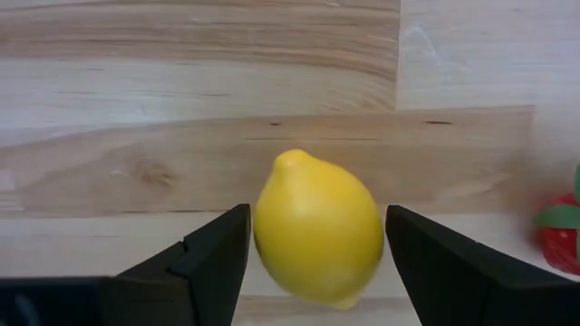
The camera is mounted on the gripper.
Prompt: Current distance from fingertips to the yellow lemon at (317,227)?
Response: 0.9cm

